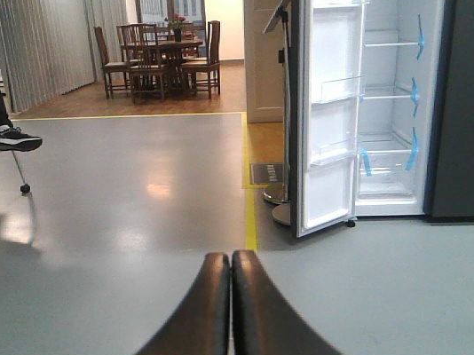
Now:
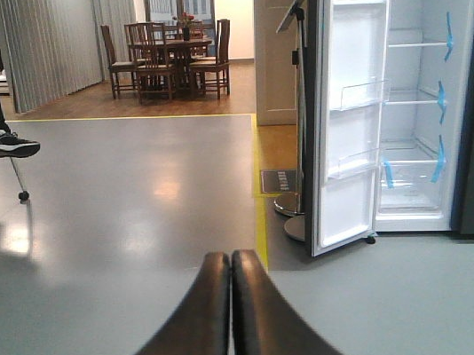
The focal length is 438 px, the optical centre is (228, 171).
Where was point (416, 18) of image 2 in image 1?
[392, 19]
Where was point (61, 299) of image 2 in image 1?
[67, 278]
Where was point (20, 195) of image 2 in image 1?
[22, 188]
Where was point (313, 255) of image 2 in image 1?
[298, 236]
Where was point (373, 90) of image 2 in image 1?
[350, 85]
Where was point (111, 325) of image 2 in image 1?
[114, 299]
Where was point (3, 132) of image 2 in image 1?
[7, 127]
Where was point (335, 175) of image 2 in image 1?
[316, 162]
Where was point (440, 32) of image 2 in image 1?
[413, 32]
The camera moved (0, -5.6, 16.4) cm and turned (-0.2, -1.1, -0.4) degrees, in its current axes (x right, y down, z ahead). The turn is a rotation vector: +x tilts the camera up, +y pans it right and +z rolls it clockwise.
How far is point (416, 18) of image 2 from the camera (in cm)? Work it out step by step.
Same point in image 1: (392, 19)
Lens distortion: small
Without the rotation = (392, 19) rotated by (0.2, 1.1, 0.4) degrees = (403, 17)
Parallax in x = 403 − 416 = -13 px
Pixels from centre = 403 − 228 = 175 px
Depth = (focal length × move right − pixels from centre × move ahead) / parallax = (438 × 0 − 175 × 16.4) / (-13) = (0 − 2870) / (-13) = -2870 / (-13) = 220.8 cm
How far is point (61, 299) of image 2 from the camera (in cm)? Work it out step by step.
Same point in image 1: (67, 278)
Lens distortion: small
Without the rotation = (67, 278) rotated by (0.2, 1.1, 0.4) degrees = (76, 275)
Parallax in y = 275 − 299 = -24 px
Pixels from centre = 275 − 171 = 104 px
Depth = (focal length × move down − pixels from centre × move ahead) / parallax = (438 × (-5.6) − 104 × 16.4) / (-24) = (-2452.8 − 1705.6) / (-24) = -4158.4 / (-24) = 173.3 cm
